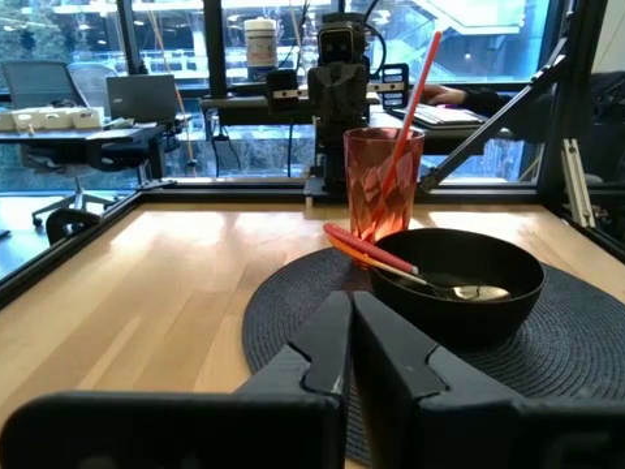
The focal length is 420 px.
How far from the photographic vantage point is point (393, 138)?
0.500 m

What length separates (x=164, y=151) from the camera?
7.539 ft

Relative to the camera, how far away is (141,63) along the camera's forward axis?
328.9 centimetres

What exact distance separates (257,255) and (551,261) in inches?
14.52

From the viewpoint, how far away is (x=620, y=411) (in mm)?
34

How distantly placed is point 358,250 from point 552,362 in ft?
0.605

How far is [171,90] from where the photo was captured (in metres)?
2.238

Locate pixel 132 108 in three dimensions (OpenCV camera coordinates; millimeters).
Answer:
(-954, -662, 2197)

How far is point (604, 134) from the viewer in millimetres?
1021

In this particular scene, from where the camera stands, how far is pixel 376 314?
0.089 meters

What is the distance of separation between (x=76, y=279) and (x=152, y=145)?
185.8cm

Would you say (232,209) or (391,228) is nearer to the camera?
(391,228)

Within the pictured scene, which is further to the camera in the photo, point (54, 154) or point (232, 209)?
point (54, 154)

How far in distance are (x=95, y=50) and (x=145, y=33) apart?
16.70 inches

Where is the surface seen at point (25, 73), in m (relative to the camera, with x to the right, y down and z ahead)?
(-1.911, -1.068, 2.738)

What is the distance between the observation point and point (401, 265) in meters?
0.404

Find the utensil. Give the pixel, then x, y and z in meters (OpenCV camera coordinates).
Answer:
[401, 265], at (0.084, 0.029, 0.404)

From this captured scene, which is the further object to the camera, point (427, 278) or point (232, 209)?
point (232, 209)
